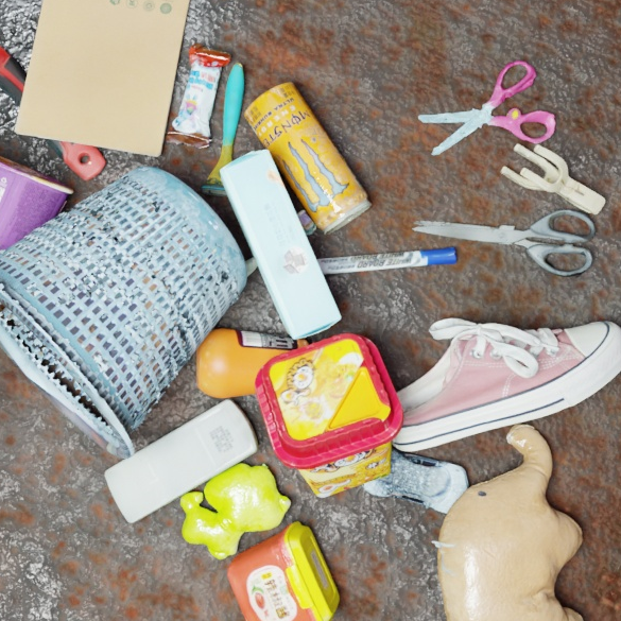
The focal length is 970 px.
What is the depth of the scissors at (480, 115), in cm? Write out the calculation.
Edge pixels: (419, 121), (535, 71)
Physical size across the view: about 12.6 cm
Apparent size = sqrt((535 - 419)^2 + (121 - 71)^2) = 126 px
Distance from the camera = focal length * physical size / apparent size = 970 * 12.6 / 126 = 97.0 cm
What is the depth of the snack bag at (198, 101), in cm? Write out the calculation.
Edge pixels: (211, 49), (188, 144)
Physical size across the view: about 9.7 cm
Apparent size = sqrt((211 - 188)^2 + (144 - 49)^2) = 98 px
Distance from the camera = focal length * physical size / apparent size = 970 * 9.7 / 98 = 96.0 cm
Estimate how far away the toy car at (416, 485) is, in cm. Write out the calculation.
Edge pixels: (365, 483), (452, 505)
Physical size across the view: about 8.6 cm
Apparent size = sqrt((452 - 365)^2 + (505 - 483)^2) = 90 px
Distance from the camera = focal length * physical size / apparent size = 970 * 8.6 / 90 = 92.7 cm
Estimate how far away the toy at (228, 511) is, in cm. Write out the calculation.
Edge pixels: (185, 541), (276, 481)
Physical size across the view: about 10.4 cm
Apparent size = sqrt((276 - 185)^2 + (541 - 481)^2) = 109 px
Distance from the camera = focal length * physical size / apparent size = 970 * 10.4 / 109 = 92.6 cm
